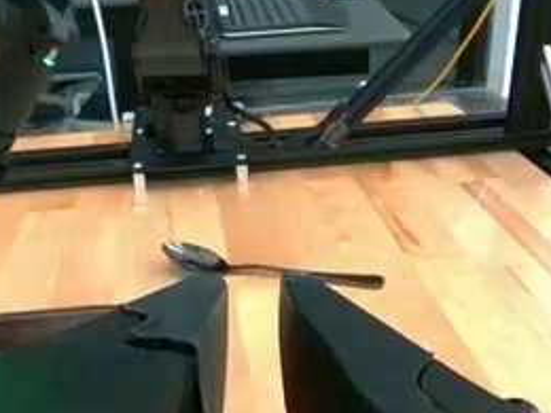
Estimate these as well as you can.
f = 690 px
pixel x=310, y=92 depth from viewpoint: 102 cm
further back: pixel x=157, y=22 or pixel x=450, y=289: pixel x=157, y=22
measured depth of pixel x=357, y=1: 119 cm
d(pixel x=32, y=265, pixel x=450, y=289): 34 cm
depth to pixel x=155, y=270: 56 cm
pixel x=32, y=265 depth value: 57 cm
dist pixel x=310, y=92 to pixel x=357, y=1: 26 cm
depth of pixel x=189, y=20: 62 cm
